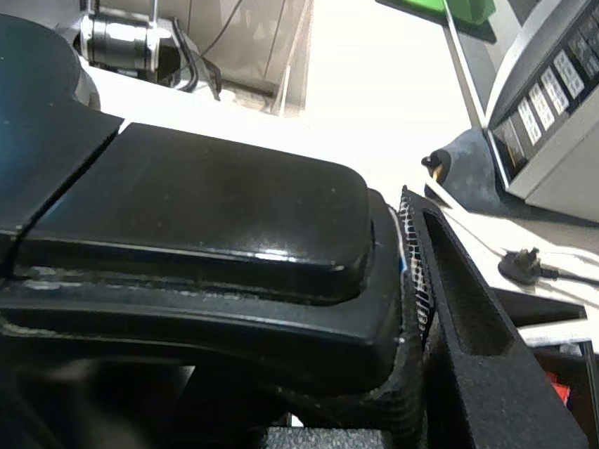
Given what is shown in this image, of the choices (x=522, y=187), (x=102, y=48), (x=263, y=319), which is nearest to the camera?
(x=263, y=319)

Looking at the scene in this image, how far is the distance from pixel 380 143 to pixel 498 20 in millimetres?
408

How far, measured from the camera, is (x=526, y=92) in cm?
48.9

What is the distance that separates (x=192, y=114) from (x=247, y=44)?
48.39 inches

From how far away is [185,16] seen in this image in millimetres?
1555

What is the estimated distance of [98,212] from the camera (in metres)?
0.064

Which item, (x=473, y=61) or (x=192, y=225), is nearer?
(x=192, y=225)

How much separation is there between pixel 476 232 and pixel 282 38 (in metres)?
1.314

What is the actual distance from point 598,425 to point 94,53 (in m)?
1.301

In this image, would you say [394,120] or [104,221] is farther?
[394,120]

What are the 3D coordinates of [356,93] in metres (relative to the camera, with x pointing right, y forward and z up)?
(0.078, 0.609, 0.176)

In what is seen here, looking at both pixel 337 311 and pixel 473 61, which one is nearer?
pixel 337 311

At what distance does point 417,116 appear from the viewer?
60.8cm

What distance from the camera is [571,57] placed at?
42.9 cm

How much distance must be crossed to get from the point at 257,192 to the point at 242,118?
1.522 feet

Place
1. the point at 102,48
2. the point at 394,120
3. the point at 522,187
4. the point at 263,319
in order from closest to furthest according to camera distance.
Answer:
1. the point at 263,319
2. the point at 522,187
3. the point at 394,120
4. the point at 102,48

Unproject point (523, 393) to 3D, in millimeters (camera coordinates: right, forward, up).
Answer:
(34, 67, -26)

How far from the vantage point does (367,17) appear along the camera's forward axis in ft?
2.438

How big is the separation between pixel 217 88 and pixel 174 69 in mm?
148

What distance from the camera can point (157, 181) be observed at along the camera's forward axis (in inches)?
2.87

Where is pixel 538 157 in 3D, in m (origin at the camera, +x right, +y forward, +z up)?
(0.243, 0.449, 0.067)

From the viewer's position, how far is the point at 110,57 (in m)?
1.213

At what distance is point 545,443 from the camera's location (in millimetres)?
60
